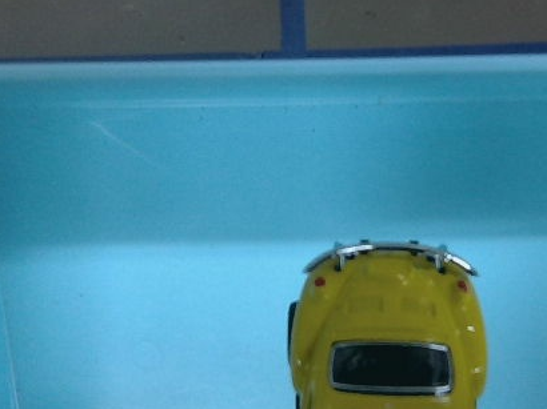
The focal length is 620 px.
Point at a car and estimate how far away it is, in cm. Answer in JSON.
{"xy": [387, 391], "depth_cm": 12.6}
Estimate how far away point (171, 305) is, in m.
0.274
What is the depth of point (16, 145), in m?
0.258
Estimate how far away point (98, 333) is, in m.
0.277
